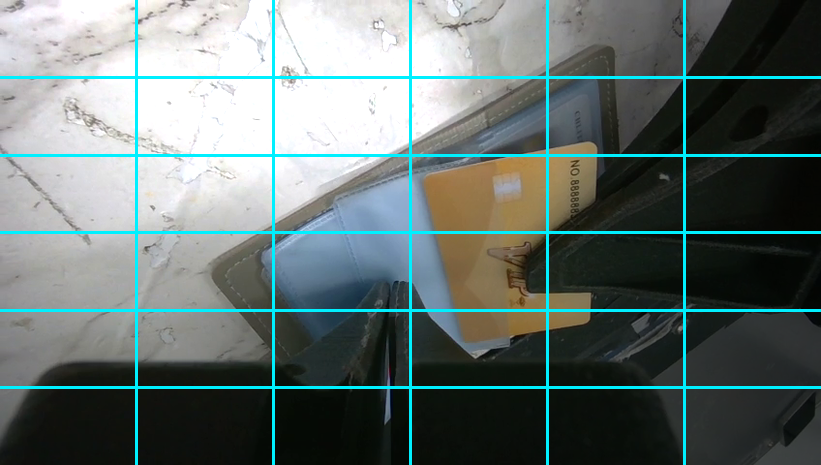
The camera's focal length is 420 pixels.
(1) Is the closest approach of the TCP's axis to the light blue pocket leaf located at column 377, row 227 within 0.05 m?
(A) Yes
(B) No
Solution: A
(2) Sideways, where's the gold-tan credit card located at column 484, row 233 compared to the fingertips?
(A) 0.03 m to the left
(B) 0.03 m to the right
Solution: B
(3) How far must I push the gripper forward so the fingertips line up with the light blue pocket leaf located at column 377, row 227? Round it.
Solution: 0.01 m
